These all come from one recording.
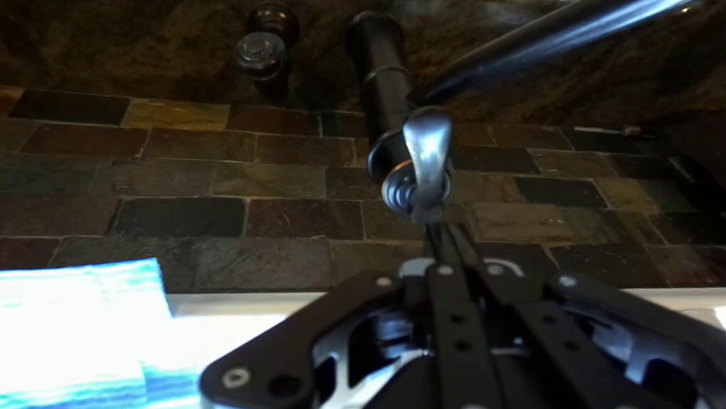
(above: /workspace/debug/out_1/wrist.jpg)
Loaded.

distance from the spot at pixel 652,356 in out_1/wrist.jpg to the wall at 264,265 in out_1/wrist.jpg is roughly 280 mm
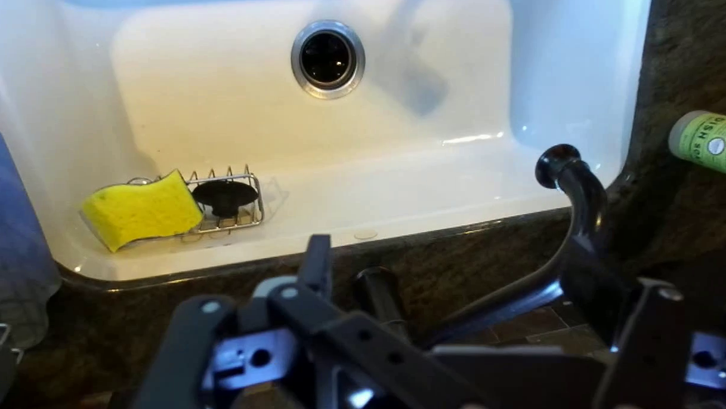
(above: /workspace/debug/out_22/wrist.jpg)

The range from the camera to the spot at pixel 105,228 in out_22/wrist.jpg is 518 mm.
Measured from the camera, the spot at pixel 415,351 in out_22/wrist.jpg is 88 mm away.
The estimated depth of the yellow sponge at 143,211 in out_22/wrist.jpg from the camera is 522 mm.
